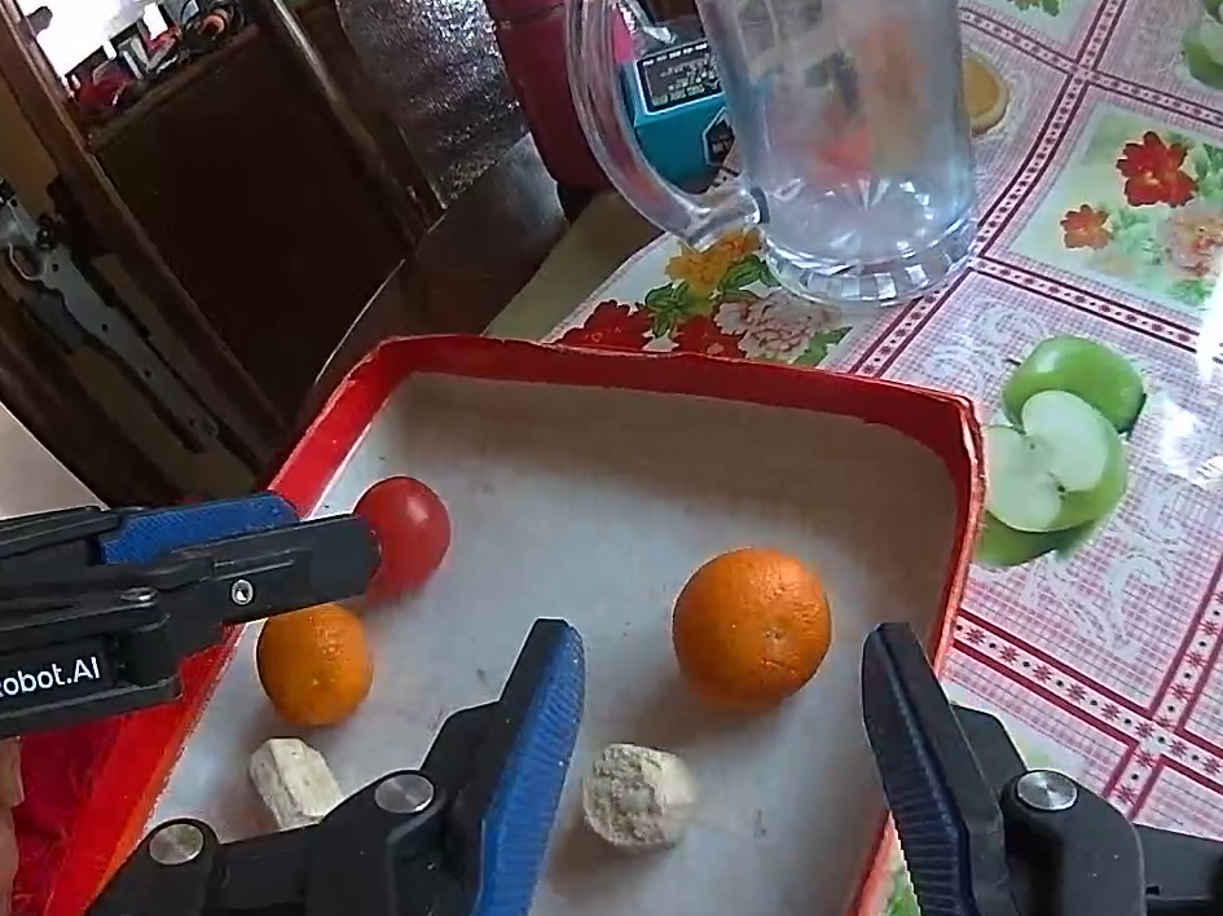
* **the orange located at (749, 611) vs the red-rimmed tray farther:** The red-rimmed tray.
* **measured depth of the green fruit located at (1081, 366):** 22.3 cm.
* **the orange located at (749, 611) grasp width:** 3.4 cm.
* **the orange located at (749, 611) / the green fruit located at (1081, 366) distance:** 13.2 cm.
